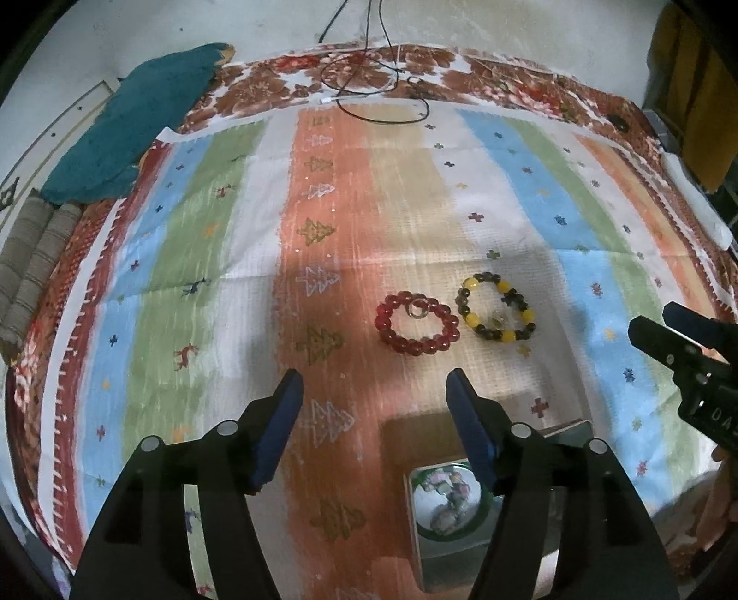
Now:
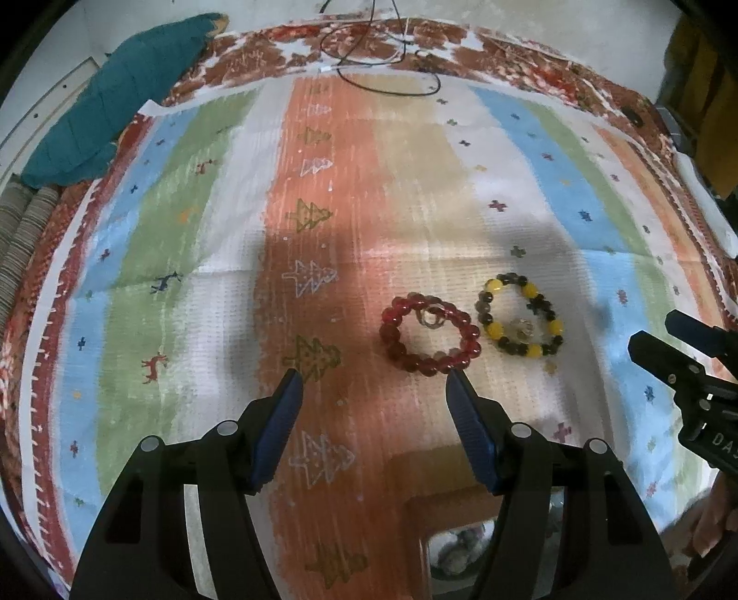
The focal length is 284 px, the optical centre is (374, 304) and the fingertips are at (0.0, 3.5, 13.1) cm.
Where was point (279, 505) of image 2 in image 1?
[290, 462]
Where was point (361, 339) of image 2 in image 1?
[359, 328]
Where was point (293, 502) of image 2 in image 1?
[302, 460]
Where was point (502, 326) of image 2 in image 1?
[479, 316]
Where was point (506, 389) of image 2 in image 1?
[483, 368]
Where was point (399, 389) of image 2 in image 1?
[391, 366]
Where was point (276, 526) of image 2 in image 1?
[287, 481]
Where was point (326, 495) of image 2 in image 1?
[330, 453]
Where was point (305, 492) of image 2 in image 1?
[312, 450]
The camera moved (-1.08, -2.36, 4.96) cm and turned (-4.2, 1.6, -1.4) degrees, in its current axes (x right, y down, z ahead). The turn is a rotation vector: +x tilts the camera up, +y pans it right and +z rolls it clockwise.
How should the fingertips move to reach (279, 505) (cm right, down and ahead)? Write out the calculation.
Same point in image 1: (290, 462)
Lens distortion: too large to triangulate
Depth by eye ≈ 14.4 cm
Right of the camera ≈ -6.2 cm
Down from the camera ≈ 13.1 cm
Offset = (right, down, depth) - fingertips = (-6.2, 13.1, 14.4) - (0.0, 3.5, 13.1) = (-6.2, 9.6, 1.3) cm
Between the fingers? no
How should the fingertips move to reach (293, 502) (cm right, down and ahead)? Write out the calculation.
Same point in image 1: (302, 460)
Lens distortion: too large to triangulate
Depth by eye ≈ 14.6 cm
Right of the camera ≈ -5.2 cm
Down from the camera ≈ 12.8 cm
Offset = (right, down, depth) - fingertips = (-5.2, 12.8, 14.6) - (0.0, 3.5, 13.1) = (-5.2, 9.3, 1.5) cm
Between the fingers? no
